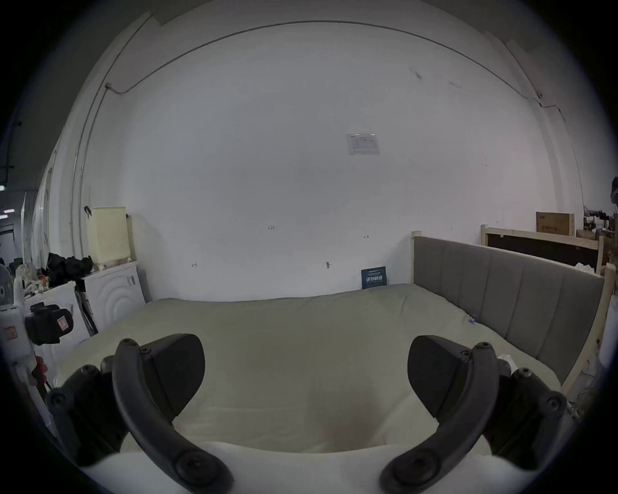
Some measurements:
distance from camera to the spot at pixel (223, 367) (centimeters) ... 50.7
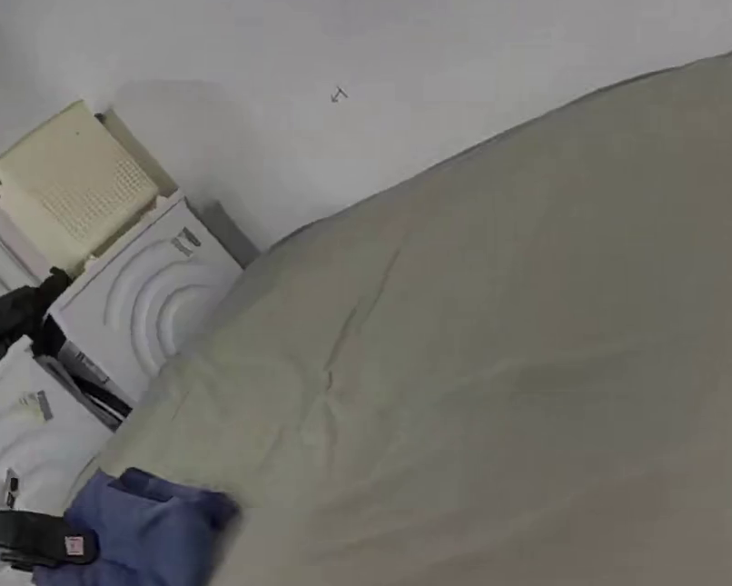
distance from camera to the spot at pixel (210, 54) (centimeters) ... 137.1
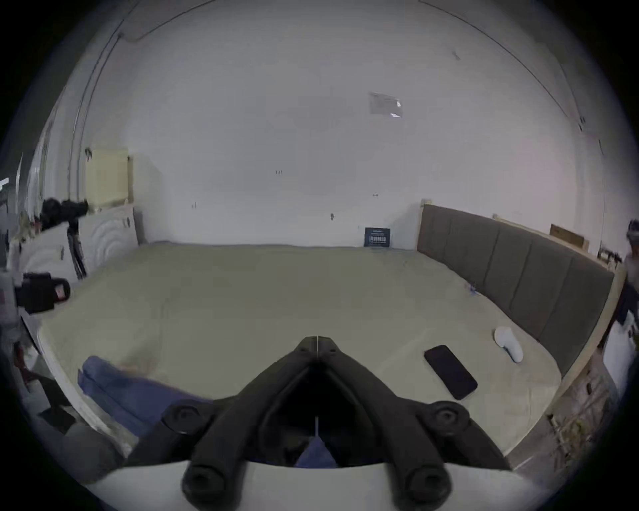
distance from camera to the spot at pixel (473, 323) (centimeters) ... 42.8
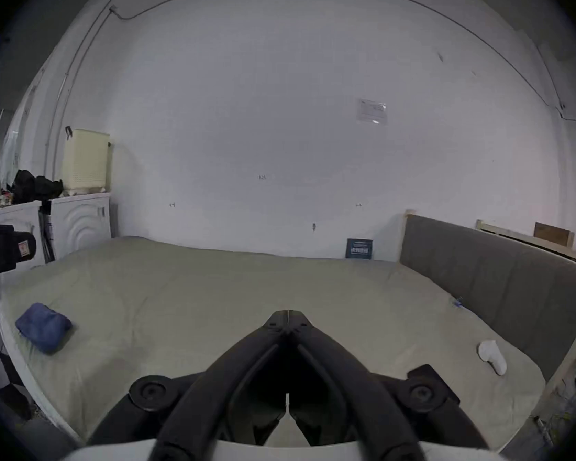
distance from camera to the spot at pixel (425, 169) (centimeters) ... 110.7
